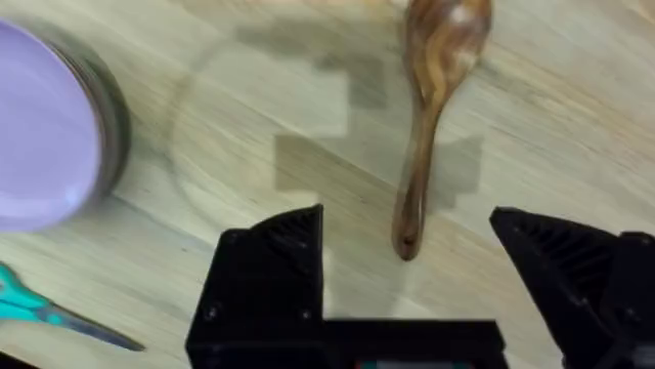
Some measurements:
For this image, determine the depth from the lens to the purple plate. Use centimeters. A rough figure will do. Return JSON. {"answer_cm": 32}
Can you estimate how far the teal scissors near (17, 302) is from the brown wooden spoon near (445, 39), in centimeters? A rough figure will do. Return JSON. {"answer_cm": 48}
